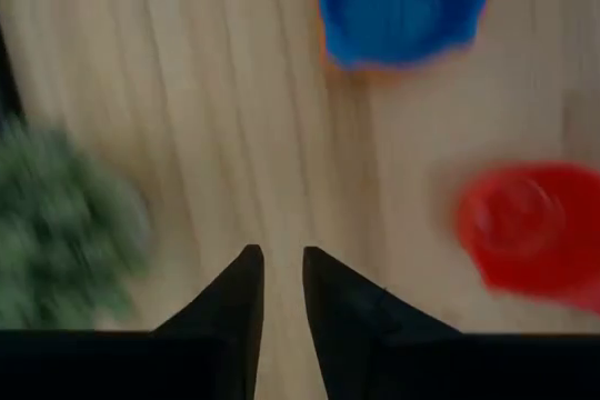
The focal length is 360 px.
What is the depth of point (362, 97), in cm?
23.6
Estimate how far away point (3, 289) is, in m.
0.17
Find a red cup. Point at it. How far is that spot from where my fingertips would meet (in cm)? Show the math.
Where the fingertips would meet: pixel (290, 266), depth ~ 11.0 cm
Red cup: pixel (535, 206), depth ~ 21.9 cm
Forward = object depth - fingertip depth = 21.9 - 11.0 = 10.9 cm
Right of the fingertips ~ 16.1 cm
Down from the fingertips ~ -1.8 cm
Total distance = sqrt(forward**2 + right**2 + down**2) = sqrt(10.9**2 + 16.1**2 + (-1.8)**2) = 19.5 cm
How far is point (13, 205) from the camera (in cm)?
16.7
